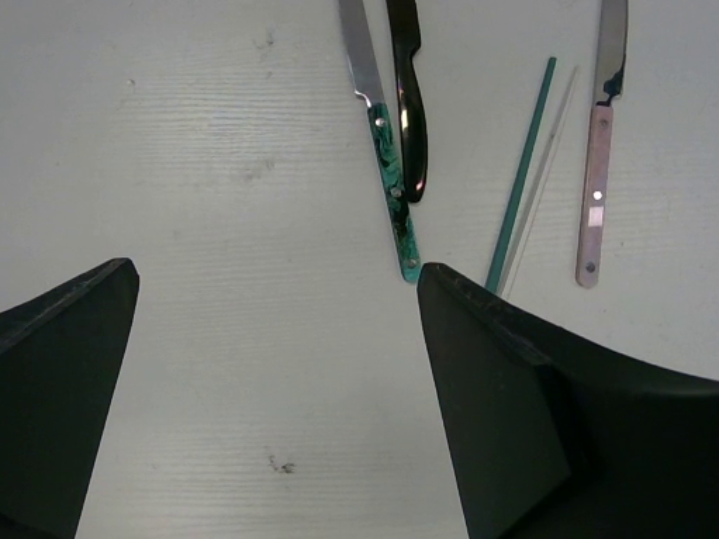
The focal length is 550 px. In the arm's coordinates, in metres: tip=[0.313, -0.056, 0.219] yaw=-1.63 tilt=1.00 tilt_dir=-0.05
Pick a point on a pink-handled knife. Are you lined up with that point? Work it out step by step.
Pink-handled knife: at (614, 14)
Where the gripper would land, going straight down: (291, 274)
Gap right in the image: about 0.209 m
Gap up in the image: about 0.170 m
Image right, in the arm's axes = (cos(yaw), sin(yaw)) = (cos(-1.63), sin(-1.63)) = (-0.059, -0.998)
Image up, in the arm's axes = (-sin(yaw), cos(yaw)) = (0.998, -0.059)
Move = gap right * image right + gap up * image up = 0.209 * (-0.059, -0.998) + 0.170 * (0.998, -0.059) = (0.157, -0.219) m
New position = tip + move = (0.313, -0.056) + (0.157, -0.219) = (0.470, -0.275) m
Length of the move = sqrt(0.157^2 + (-0.219)^2) = 0.269 m
Lined up (within 0.02 m)? 0.269 >= 0.02, so no
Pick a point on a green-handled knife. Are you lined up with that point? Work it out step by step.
Green-handled knife: at (360, 52)
Where the gripper would land, going straight down: (291, 274)
Gap right in the image: about 0.044 m
Gap up in the image: about 0.144 m
Image right, in the arm's axes = (cos(yaw), sin(yaw)) = (cos(-1.63), sin(-1.63)) = (-0.059, -0.998)
Image up, in the arm's axes = (-sin(yaw), cos(yaw)) = (0.998, -0.059)
Move = gap right * image right + gap up * image up = 0.044 * (-0.059, -0.998) + 0.144 * (0.998, -0.059) = (0.141, -0.052) m
New position = tip + move = (0.313, -0.056) + (0.141, -0.052) = (0.454, -0.108) m
Length of the move = sqrt(0.141^2 + (-0.052)^2) = 0.150 m
Lined up (within 0.02 m)? 0.150 >= 0.02, so no
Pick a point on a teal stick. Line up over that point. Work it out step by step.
Teal stick: at (542, 99)
Where the gripper would land, going straight down: (291, 274)
Gap right in the image: about 0.161 m
Gap up in the image: about 0.113 m
Image right, in the arm's axes = (cos(yaw), sin(yaw)) = (cos(-1.63), sin(-1.63)) = (-0.059, -0.998)
Image up, in the arm's axes = (-sin(yaw), cos(yaw)) = (0.998, -0.059)
Move = gap right * image right + gap up * image up = 0.161 * (-0.059, -0.998) + 0.113 * (0.998, -0.059) = (0.103, -0.167) m
New position = tip + move = (0.313, -0.056) + (0.103, -0.167) = (0.416, -0.223) m
Length of the move = sqrt(0.103^2 + (-0.167)^2) = 0.196 m
Lined up before moving (within 0.02 m)? 0.196 >= 0.02, so no
